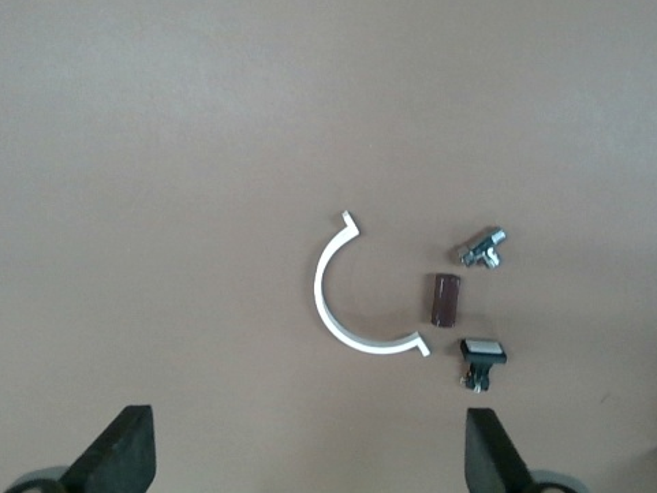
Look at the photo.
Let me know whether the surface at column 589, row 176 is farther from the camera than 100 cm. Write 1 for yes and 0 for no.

0

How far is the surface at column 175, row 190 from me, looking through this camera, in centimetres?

63.5 cm

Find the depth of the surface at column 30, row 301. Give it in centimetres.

66.5 cm

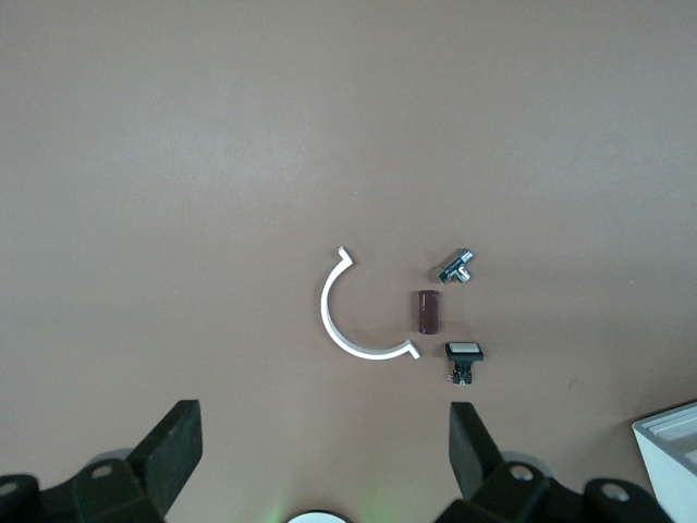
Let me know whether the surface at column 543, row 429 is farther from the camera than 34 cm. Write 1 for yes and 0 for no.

1

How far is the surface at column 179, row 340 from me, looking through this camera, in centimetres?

66.3 cm

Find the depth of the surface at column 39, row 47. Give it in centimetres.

60.4 cm

